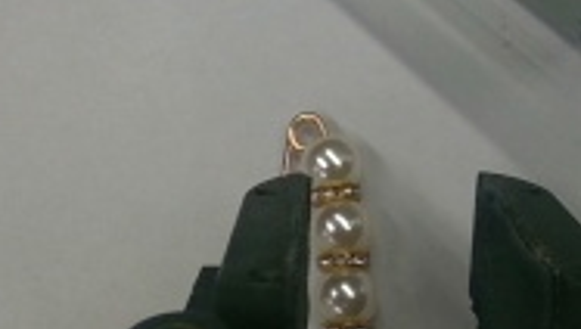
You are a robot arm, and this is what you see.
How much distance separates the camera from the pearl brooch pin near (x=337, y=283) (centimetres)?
around 12.3 cm
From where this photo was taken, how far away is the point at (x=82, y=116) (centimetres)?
around 15.3 cm
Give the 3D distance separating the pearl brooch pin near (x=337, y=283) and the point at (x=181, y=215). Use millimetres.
around 38 mm
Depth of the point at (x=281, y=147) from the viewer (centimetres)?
around 14.0 cm
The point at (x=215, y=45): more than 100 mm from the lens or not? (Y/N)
Y
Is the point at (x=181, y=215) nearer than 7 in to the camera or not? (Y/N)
Y
